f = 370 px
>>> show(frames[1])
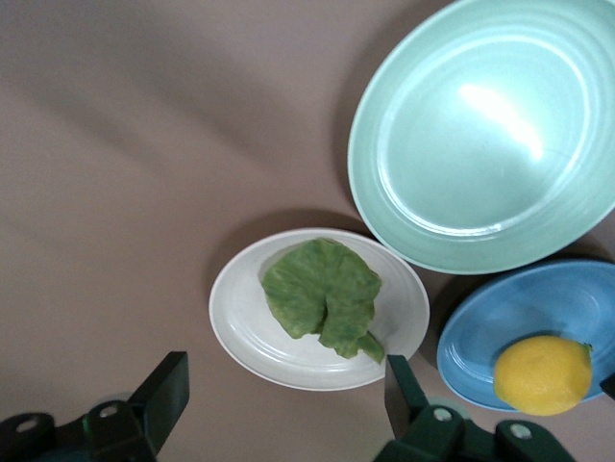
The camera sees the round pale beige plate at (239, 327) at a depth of 0.356 m.
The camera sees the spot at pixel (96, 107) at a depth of 0.264 m.
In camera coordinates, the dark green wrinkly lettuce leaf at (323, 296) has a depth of 0.324 m.
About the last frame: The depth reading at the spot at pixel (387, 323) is 0.355 m.
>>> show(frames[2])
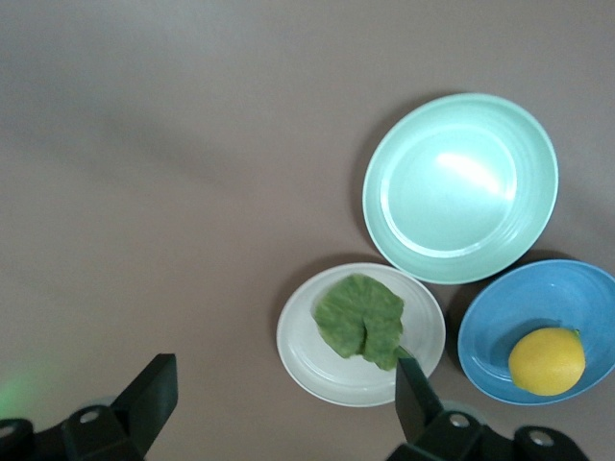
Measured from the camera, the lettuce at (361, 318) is 0.437 m away.
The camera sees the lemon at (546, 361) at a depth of 0.418 m.
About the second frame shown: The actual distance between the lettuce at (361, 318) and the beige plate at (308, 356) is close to 0.087 m.
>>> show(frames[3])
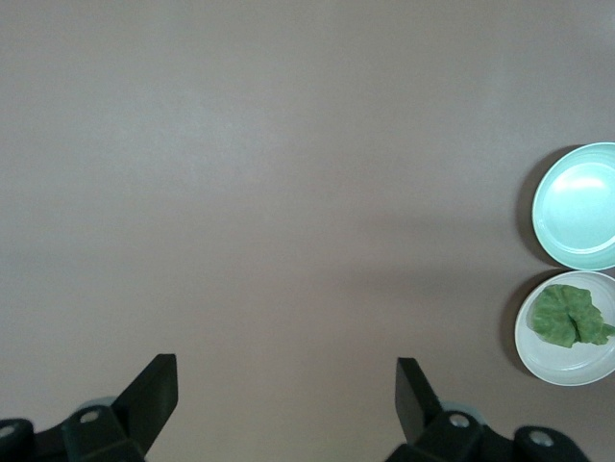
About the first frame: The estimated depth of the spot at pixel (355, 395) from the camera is 0.422 m.
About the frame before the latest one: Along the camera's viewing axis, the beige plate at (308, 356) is 0.464 m out.
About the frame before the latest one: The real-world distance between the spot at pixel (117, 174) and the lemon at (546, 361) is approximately 0.522 m.
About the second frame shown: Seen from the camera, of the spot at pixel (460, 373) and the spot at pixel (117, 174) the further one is the spot at pixel (460, 373).
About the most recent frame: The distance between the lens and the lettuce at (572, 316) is 0.599 m.
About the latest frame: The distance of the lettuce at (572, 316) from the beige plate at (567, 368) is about 0.098 m.
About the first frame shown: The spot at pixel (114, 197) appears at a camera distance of 0.301 m.
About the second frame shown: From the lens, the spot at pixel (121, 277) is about 0.444 m away.
